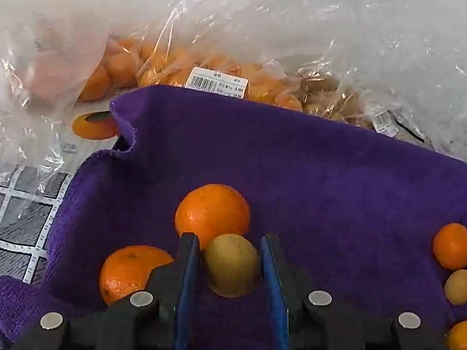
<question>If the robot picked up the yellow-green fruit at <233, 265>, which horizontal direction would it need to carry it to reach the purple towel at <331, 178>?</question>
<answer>right</answer>
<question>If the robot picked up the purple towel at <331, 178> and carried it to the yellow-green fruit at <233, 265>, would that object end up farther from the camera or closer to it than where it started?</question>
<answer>closer</answer>
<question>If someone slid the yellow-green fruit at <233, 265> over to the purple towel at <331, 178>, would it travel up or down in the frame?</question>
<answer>up</answer>
